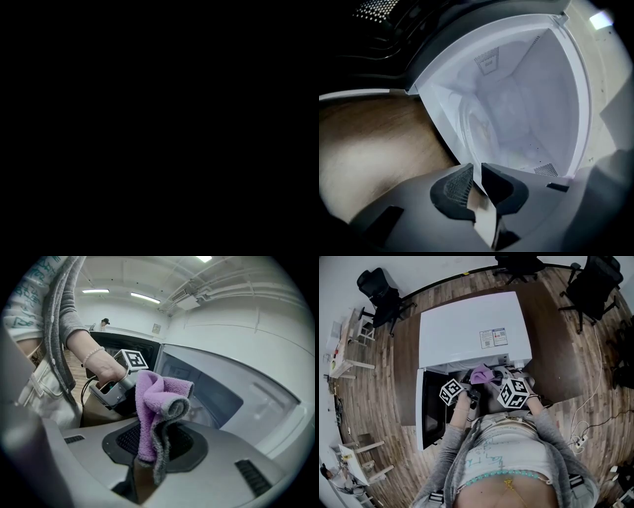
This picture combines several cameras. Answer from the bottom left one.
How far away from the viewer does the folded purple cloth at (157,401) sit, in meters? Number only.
0.075
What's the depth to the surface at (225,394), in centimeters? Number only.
25.1
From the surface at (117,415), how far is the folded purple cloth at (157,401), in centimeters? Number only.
23.2
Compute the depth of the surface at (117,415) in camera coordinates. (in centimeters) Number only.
22.9
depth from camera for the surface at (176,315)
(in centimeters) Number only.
334.9
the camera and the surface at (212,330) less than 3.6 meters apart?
yes
